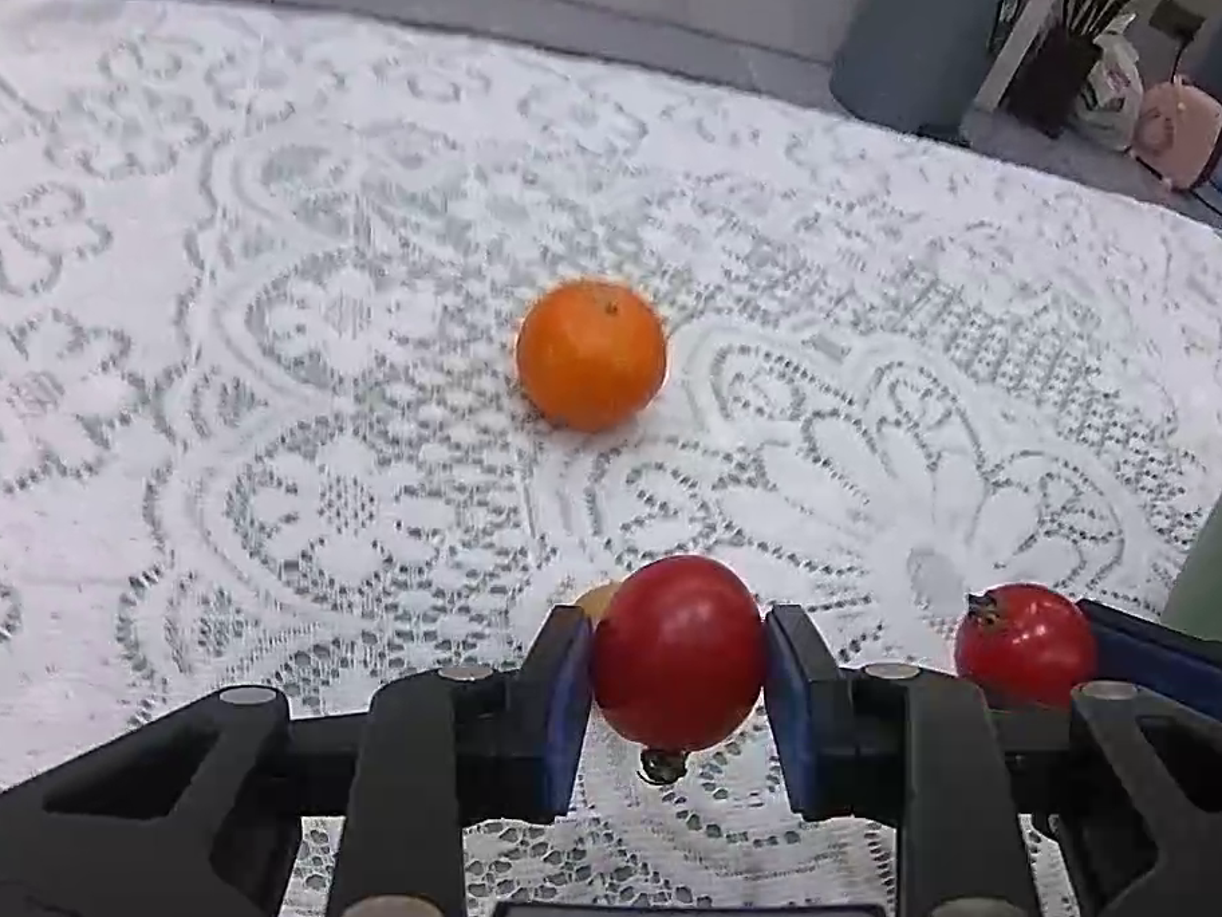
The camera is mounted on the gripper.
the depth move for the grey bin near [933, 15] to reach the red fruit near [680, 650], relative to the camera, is closer
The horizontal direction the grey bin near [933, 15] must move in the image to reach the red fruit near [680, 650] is left.
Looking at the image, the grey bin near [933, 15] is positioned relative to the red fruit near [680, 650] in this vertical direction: up.
